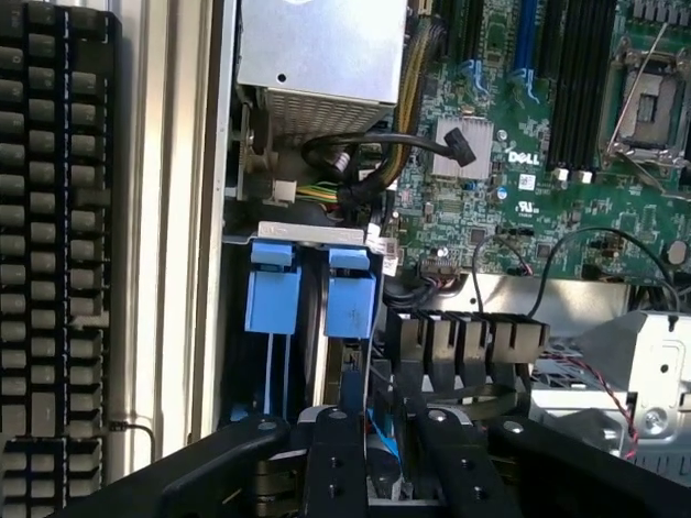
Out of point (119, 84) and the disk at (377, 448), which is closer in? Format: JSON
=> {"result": "disk at (377, 448)"}
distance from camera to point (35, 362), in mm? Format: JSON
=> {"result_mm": 287}
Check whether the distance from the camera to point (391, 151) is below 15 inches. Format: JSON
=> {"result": true}
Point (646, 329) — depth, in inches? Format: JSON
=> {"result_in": 11.0}
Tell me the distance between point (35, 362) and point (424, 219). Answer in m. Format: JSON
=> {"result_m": 0.290}
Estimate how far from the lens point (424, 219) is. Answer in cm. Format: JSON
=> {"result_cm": 33.2}
